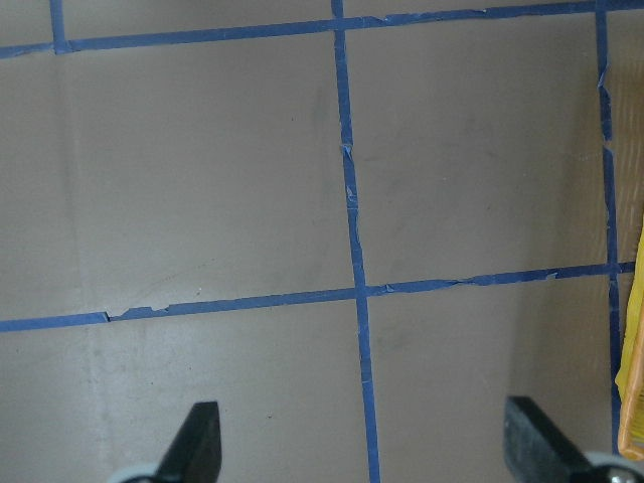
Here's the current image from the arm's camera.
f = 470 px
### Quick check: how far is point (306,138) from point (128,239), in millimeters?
183 millimeters

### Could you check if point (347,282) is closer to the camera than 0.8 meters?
Yep

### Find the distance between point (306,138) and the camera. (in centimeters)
41.5 centimeters

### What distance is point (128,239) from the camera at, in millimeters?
416 millimeters

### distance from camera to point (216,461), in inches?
5.5 inches

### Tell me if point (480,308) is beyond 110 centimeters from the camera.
Nope

